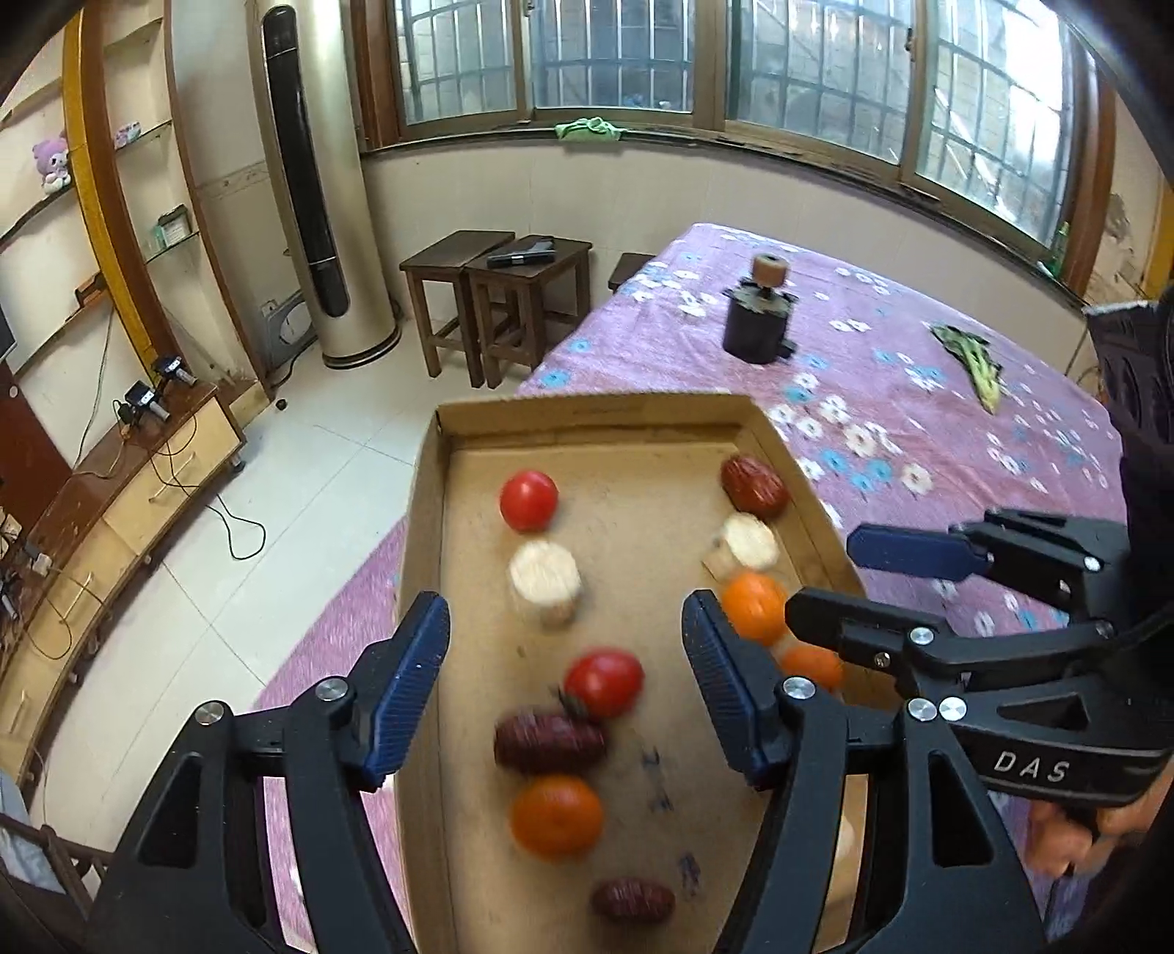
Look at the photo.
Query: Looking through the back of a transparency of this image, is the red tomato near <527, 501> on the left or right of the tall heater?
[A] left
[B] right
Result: A
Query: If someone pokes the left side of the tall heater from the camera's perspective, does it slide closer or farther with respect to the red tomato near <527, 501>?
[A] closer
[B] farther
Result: A
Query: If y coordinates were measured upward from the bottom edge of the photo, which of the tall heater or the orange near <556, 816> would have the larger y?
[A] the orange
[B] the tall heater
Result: B
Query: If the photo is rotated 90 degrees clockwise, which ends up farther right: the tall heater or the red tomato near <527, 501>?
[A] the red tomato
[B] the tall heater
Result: B
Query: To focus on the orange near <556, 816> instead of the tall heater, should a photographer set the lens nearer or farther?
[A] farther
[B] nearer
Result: B
